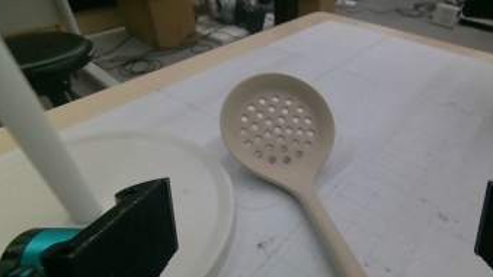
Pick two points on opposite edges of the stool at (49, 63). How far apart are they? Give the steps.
Real size ≈ 22.3 cm
Edge pixels: (49, 32), (49, 100)
Size in pixels = 100 − 32 = 68 px
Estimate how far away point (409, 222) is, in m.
0.248
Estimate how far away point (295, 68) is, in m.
0.445
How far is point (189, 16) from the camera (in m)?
2.063
